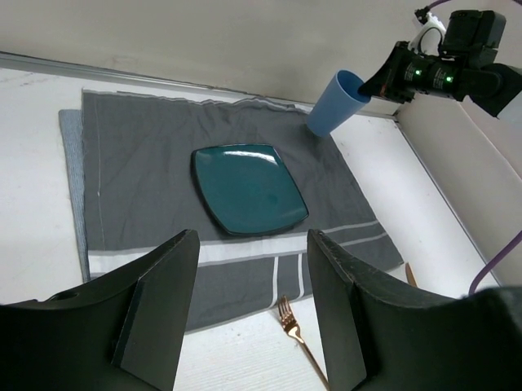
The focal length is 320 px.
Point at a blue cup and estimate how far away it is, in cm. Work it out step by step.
Position in the image: (339, 102)
Edges: (310, 129), (361, 79)
Apparent span = sqrt((361 - 310)^2 + (129 - 79)^2) = 71 px
True span: about 14.1 cm
Depth = focal length * true span / apparent span = 320 * 14.1 / 71 = 63.5 cm
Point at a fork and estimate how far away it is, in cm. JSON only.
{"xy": [290, 326], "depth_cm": 46.0}
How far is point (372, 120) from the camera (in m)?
0.899
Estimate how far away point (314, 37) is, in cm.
68.0
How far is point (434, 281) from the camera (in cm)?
63.8
